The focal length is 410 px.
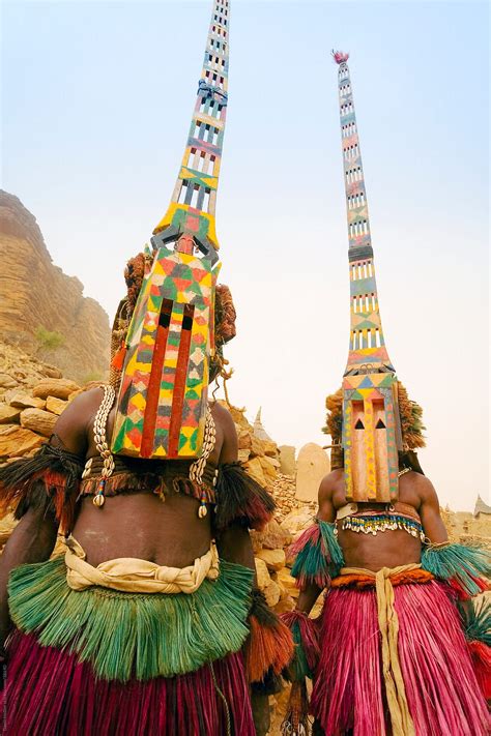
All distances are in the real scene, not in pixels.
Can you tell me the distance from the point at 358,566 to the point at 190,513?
1464 millimetres

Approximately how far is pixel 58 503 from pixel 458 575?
2176 millimetres

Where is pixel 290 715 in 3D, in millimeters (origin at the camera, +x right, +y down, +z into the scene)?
(252, 1944, 2270)

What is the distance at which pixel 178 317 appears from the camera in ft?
5.25

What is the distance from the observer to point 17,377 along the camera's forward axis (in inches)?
280

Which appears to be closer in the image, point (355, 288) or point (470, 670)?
point (470, 670)

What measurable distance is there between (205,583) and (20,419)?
3.72m

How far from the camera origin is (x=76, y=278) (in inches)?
1435

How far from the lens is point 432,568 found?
93.3 inches

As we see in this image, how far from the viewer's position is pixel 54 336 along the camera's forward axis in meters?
22.1

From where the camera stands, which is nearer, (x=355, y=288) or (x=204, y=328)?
(x=204, y=328)

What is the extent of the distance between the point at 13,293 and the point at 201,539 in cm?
2675

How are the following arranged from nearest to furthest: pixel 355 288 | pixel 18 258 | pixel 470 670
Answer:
pixel 470 670 → pixel 355 288 → pixel 18 258

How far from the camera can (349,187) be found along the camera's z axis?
12.6ft

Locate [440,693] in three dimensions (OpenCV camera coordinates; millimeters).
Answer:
(951, 1584, 1979)

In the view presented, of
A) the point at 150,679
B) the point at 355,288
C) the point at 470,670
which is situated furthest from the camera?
the point at 355,288

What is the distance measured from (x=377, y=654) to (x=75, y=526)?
1752mm

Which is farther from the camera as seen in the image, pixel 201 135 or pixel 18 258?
pixel 18 258

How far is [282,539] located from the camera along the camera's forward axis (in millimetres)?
5066

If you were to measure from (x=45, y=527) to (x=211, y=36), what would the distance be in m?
3.05

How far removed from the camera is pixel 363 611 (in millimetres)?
2309

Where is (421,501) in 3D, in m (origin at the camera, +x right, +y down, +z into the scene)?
(1.12, 0.85, 2.60)

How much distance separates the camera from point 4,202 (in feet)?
98.1
